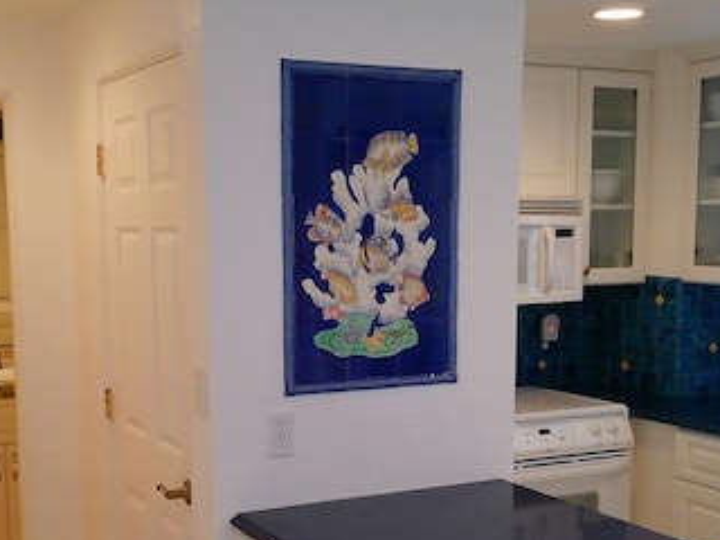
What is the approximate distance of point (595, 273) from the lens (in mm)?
4355

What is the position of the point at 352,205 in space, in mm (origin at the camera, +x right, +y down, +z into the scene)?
(-19, -154, 2753)

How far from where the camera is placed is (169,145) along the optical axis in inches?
114

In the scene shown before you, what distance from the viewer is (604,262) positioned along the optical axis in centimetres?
441

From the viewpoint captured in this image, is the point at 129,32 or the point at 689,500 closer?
the point at 129,32

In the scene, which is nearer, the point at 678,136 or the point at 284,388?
the point at 284,388

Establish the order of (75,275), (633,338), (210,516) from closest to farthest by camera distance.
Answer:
1. (210,516)
2. (75,275)
3. (633,338)

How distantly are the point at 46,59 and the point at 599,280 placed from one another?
219cm

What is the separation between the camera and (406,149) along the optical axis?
2.82 m

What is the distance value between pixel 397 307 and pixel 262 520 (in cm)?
64

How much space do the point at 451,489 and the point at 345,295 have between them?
0.59 meters

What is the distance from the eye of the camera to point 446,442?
9.62 ft

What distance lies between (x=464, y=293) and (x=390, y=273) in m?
0.24

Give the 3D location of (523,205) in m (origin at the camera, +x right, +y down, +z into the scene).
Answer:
(0.59, -0.23, 4.10)

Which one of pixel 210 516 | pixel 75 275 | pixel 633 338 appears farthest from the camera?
pixel 633 338

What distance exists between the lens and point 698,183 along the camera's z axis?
4.31 m

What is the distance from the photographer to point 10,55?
146 inches

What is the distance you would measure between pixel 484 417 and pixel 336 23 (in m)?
1.09

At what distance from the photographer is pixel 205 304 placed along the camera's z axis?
2613 mm

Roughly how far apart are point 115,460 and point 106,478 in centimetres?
9

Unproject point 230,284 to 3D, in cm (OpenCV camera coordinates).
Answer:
(-30, 4, 262)

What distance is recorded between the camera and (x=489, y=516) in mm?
2632

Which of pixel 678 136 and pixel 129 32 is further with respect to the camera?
pixel 678 136
